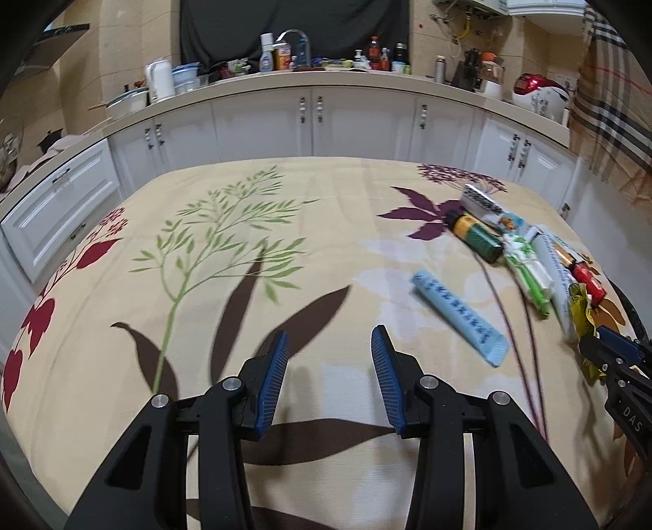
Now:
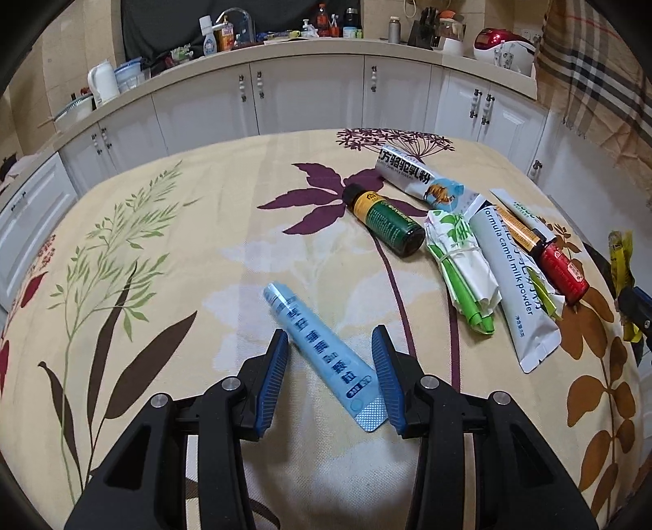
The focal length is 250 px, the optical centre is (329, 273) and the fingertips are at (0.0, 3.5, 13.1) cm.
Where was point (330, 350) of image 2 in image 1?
[469, 312]
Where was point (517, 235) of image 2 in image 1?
[558, 255]
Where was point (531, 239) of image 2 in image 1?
[568, 259]
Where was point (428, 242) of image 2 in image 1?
[506, 255]
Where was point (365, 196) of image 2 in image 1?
[463, 219]
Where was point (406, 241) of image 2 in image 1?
[495, 252]
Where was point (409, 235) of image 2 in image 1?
[499, 248]
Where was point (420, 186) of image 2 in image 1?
[493, 216]
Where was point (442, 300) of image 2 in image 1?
[517, 293]
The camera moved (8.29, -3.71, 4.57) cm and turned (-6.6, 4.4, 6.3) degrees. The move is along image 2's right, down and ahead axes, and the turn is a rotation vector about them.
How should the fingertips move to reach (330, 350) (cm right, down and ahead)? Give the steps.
In image 1: (469, 312)
Lens distortion: too large to triangulate
Estimated depth ≈ 11.1 cm
Right of the camera = (x - centre x) · depth / focal length = (330 - 329) · 11.1 / 250 = 0.0 cm
Down from the camera = (y - centre y) · depth / focal length = (350 - 273) · 11.1 / 250 = 3.4 cm
Offset = (right, down, depth) - fingertips = (0.0, 3.4, 11.1) - (0.0, 3.5, 13.1) = (0.0, -0.1, -2.0) cm
Is that point where the fingertips would close? yes
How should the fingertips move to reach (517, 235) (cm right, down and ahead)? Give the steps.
In image 1: (558, 255)
Lens distortion: too large to triangulate
Estimated depth ≈ 14.8 cm
Right of the camera ≈ 14.2 cm
Down from the camera ≈ -2.9 cm
Offset = (right, down, depth) - fingertips = (14.2, -2.9, 14.8) - (0.0, 3.5, 13.1) = (14.2, -6.4, 1.7) cm
Is that point where the fingertips would close? no
